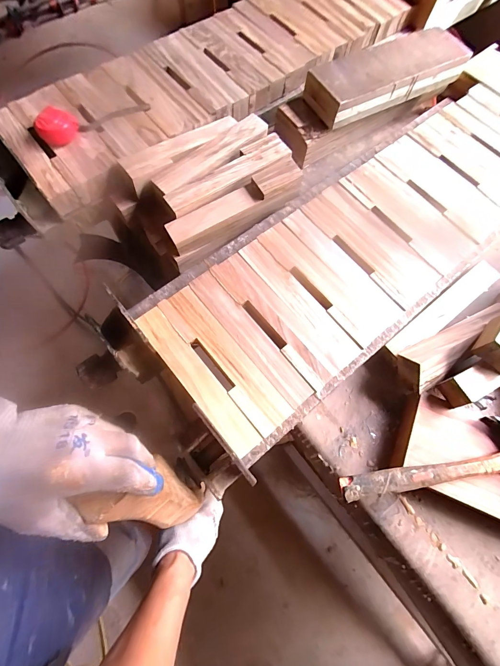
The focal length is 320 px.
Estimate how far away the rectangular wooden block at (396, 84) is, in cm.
65.7
